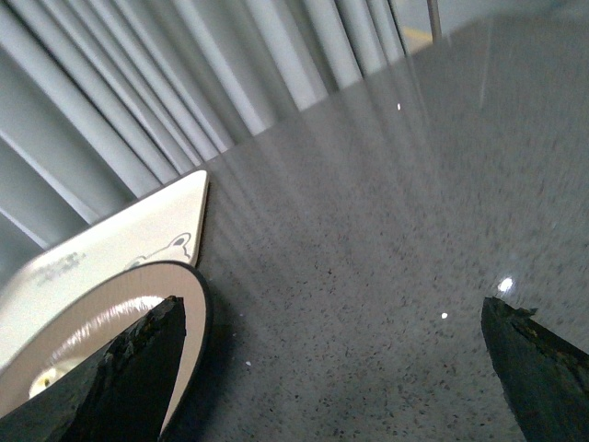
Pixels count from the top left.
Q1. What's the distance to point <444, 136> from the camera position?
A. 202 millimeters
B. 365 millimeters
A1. B

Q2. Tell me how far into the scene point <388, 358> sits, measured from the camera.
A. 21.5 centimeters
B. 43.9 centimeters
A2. A

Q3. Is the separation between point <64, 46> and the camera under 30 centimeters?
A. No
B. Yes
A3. A

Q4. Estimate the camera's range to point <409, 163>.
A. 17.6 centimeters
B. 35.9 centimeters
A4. B

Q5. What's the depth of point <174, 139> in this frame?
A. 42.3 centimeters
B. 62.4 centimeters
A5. B

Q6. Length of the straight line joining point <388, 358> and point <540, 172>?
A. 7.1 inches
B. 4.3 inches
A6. A

